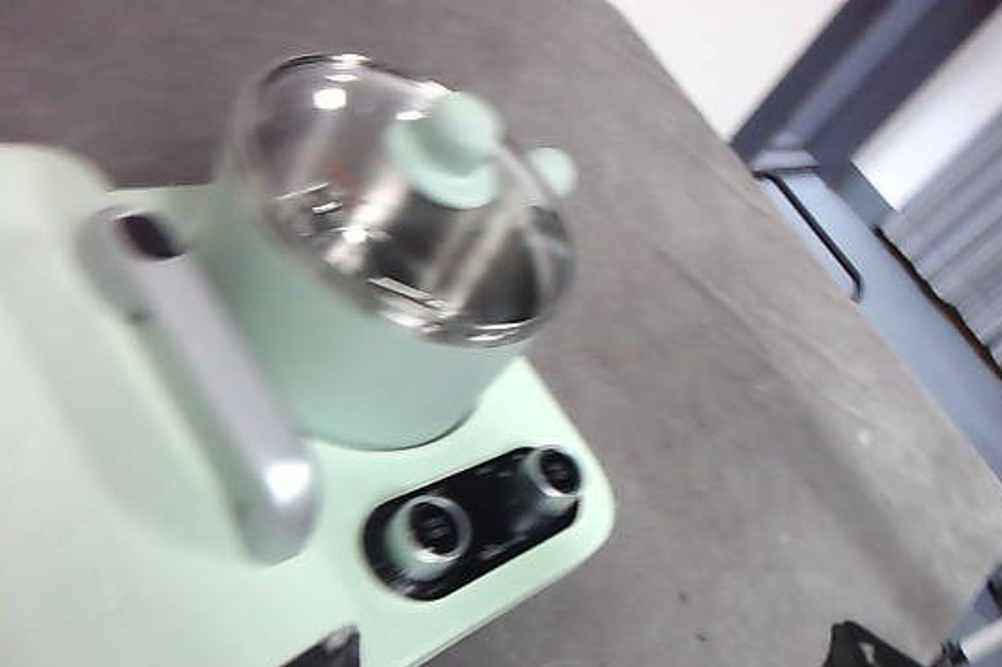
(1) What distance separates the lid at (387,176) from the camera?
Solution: Its depth is about 35.5 centimeters.
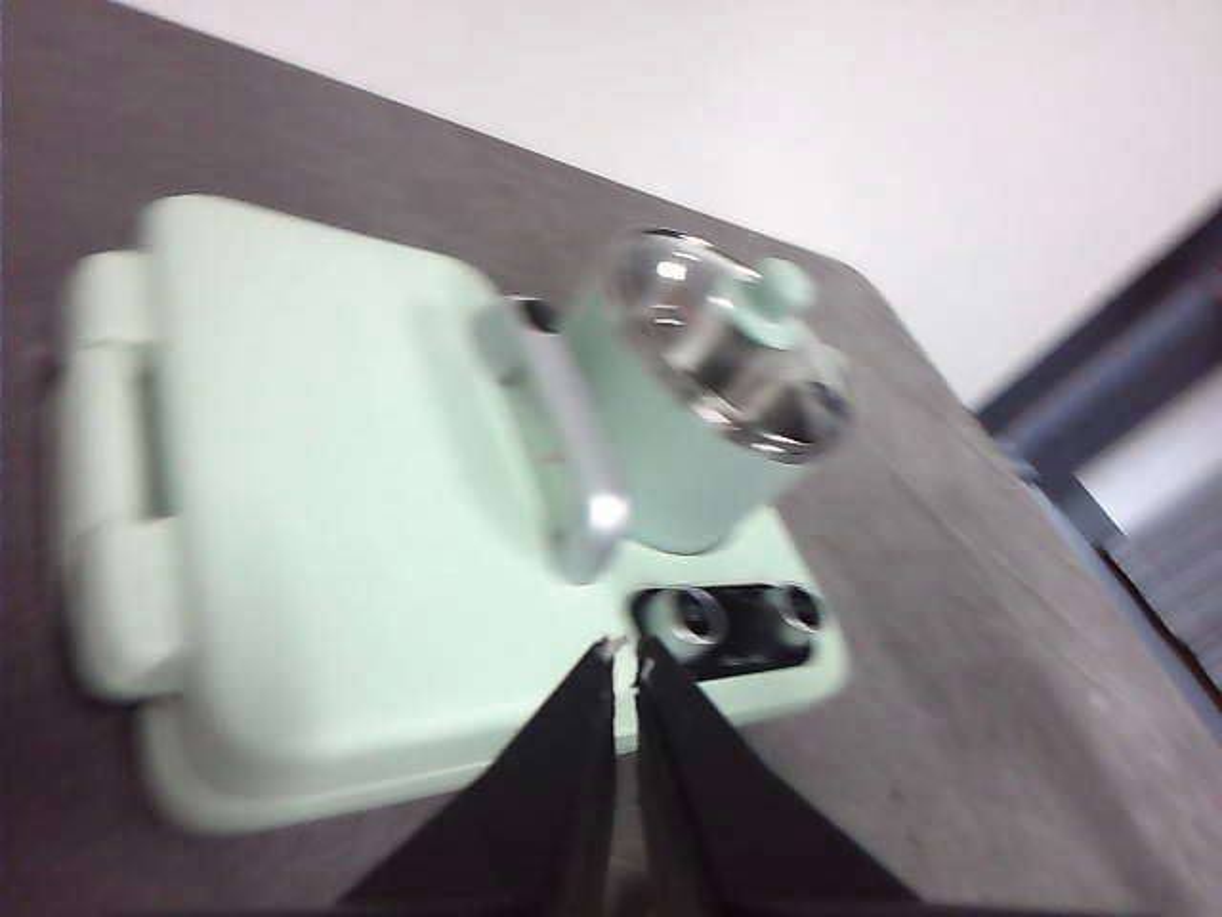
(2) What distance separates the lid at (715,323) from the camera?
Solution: Its depth is about 43.2 centimeters.
